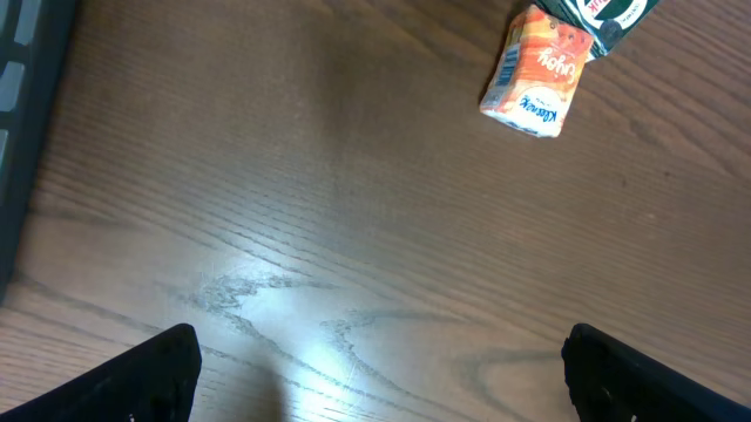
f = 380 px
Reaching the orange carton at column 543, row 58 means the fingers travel 11 centimetres to the right, 5 centimetres up and 20 centimetres forward.
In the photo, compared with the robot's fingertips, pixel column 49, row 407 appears lower.
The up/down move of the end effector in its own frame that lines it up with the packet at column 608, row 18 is 8 centimetres up.
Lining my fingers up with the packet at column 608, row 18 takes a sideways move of 16 centimetres to the right.
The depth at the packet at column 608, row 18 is 25 centimetres.
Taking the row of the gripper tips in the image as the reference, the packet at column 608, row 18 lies above it.
